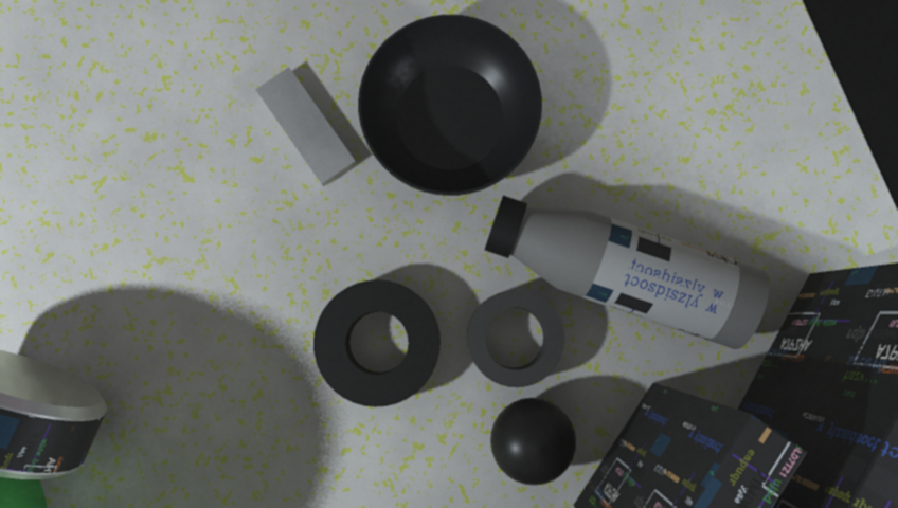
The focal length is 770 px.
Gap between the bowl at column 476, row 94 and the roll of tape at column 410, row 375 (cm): 5
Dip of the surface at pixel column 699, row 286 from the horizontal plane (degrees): 0
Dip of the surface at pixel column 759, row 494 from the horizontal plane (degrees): 0
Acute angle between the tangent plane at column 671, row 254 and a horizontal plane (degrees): 31
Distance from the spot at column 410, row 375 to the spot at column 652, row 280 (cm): 13
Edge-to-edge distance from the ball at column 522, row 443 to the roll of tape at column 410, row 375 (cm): 4
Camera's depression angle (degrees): 85
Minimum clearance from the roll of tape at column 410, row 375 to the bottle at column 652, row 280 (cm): 4
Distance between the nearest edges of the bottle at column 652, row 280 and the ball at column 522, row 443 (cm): 6
